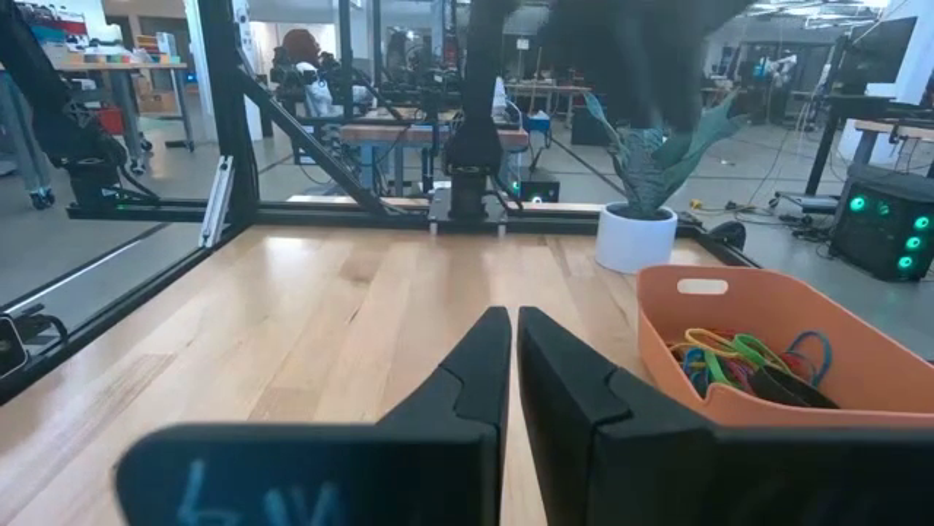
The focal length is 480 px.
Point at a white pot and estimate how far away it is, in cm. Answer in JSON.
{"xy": [634, 240], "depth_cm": 60.2}
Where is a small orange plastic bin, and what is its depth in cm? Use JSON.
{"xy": [877, 382], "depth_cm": 32.3}
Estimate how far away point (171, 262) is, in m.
0.638
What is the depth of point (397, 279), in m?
0.585
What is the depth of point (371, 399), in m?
0.370
